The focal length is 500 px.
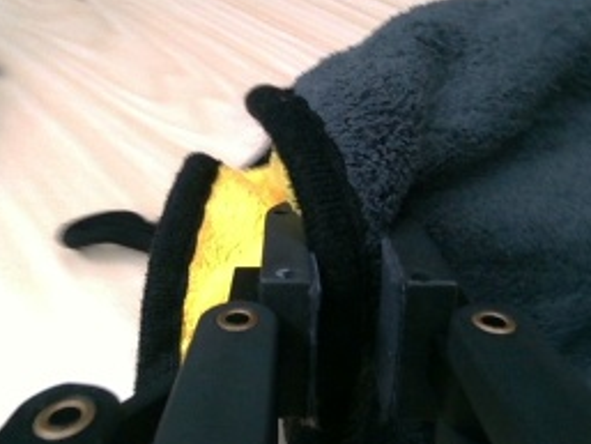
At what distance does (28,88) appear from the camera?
0.301 meters

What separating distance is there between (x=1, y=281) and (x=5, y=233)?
27mm

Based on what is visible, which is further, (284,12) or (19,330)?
(284,12)

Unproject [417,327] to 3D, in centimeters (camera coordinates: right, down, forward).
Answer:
(1.8, 1.5, 7.4)

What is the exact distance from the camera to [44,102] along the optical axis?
289 millimetres

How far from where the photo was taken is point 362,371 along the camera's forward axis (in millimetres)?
86

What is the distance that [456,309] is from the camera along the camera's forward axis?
2.88 inches

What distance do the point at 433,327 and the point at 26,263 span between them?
0.658ft

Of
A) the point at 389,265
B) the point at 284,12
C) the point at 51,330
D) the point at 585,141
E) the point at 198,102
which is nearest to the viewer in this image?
the point at 389,265

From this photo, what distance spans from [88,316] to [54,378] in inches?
1.01

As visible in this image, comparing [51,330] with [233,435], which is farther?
[51,330]

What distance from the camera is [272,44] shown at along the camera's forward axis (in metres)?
0.284

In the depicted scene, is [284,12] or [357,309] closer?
[357,309]

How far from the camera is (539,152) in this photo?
109 mm

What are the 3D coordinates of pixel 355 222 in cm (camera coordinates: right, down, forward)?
(1.0, 0.0, 8.7)

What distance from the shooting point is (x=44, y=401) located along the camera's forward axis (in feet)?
0.194

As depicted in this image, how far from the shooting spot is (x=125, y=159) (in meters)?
0.248

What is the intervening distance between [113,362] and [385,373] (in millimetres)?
136

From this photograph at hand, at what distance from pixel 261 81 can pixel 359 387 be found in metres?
0.209

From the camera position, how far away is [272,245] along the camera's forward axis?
0.281 ft

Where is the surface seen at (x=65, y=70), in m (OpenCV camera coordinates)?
(-0.144, -0.095, 0.305)

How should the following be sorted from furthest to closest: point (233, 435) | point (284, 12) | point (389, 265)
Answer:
point (284, 12)
point (389, 265)
point (233, 435)

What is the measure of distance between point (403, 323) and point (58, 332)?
16.6 centimetres
